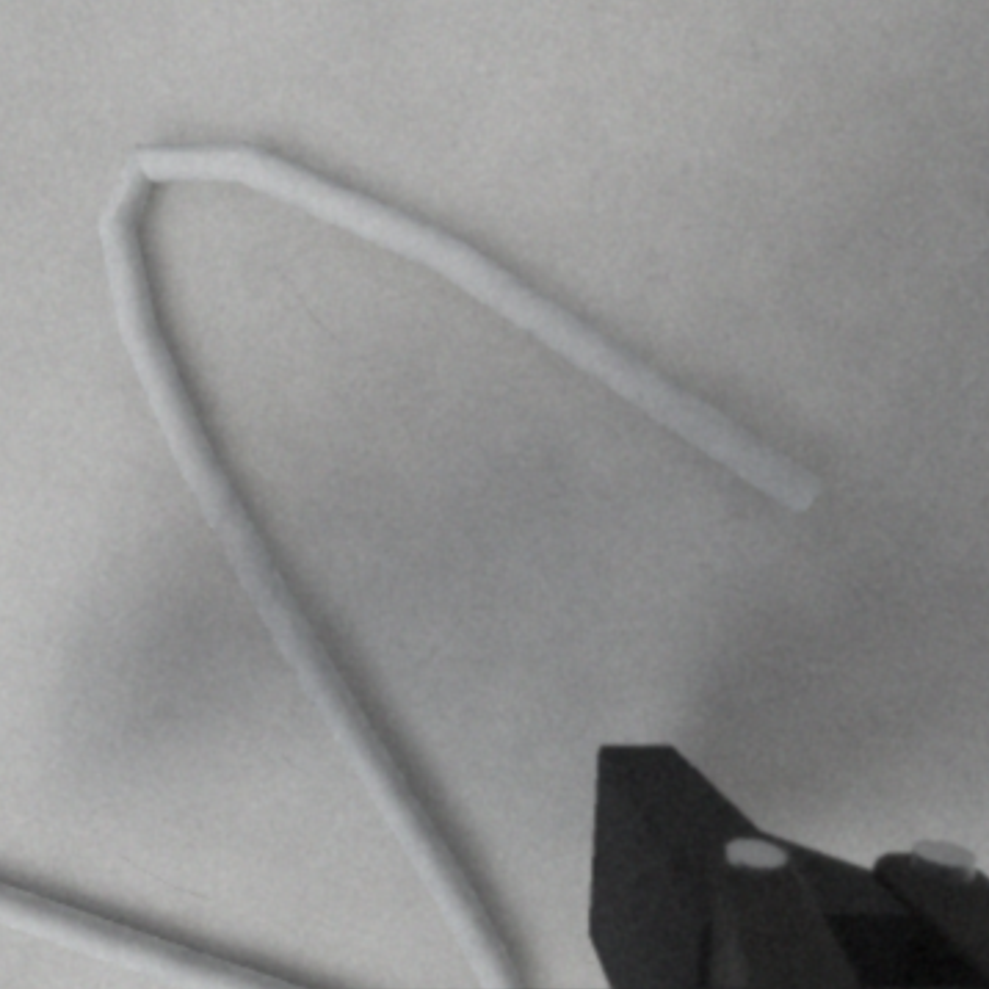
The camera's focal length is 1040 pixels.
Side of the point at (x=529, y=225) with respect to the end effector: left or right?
right
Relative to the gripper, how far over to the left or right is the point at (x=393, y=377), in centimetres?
1.6 cm right
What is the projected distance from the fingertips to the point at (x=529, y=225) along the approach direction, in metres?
around 0.024 m
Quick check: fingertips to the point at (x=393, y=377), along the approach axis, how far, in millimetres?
around 25 mm
